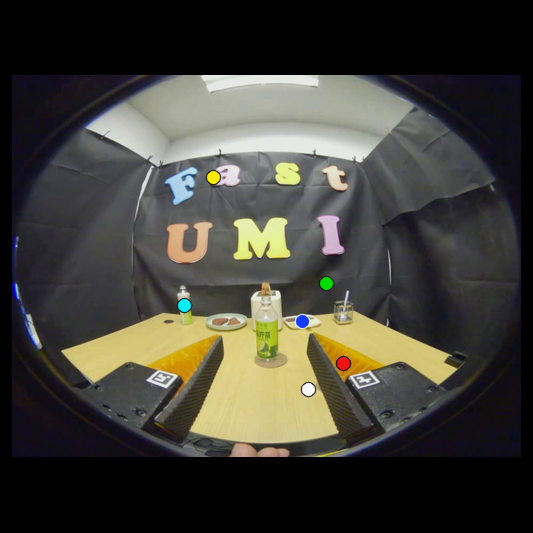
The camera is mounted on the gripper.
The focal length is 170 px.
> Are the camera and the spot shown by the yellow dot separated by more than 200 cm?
no
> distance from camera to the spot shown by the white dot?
The distance from the camera to the spot shown by the white dot is 24.7 cm.
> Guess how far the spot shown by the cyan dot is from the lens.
In camera coordinates, the spot shown by the cyan dot has a depth of 70.1 cm.
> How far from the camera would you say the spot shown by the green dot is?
The depth of the spot shown by the green dot is 103.1 cm.
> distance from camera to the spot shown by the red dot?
The distance between the lens and the spot shown by the red dot is 8.8 cm.
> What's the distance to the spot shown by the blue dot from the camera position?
The spot shown by the blue dot sits 71.6 cm from the camera.
